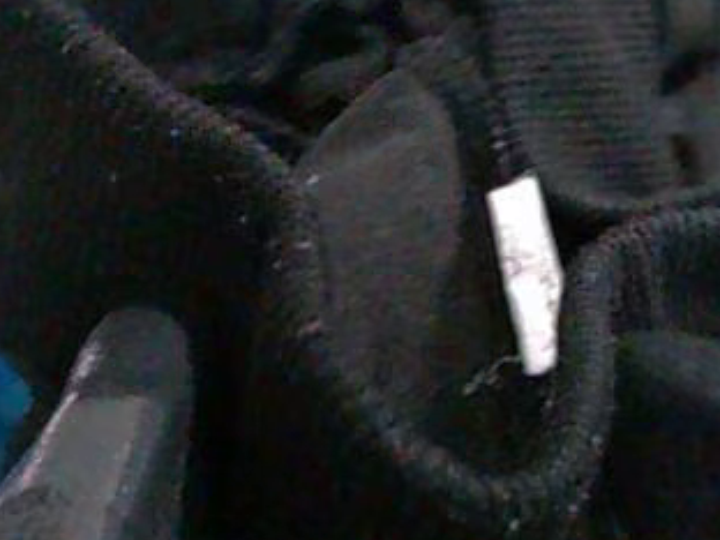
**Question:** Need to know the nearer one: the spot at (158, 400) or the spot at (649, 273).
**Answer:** The spot at (158, 400)

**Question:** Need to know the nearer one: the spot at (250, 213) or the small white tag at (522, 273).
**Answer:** The spot at (250, 213)

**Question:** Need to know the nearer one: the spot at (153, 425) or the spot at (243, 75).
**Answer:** The spot at (153, 425)

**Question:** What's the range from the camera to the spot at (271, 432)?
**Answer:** 8.1 centimeters

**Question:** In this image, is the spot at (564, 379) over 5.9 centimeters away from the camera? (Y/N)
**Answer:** Y

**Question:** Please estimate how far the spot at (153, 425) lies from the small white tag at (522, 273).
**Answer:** 5.7 centimeters

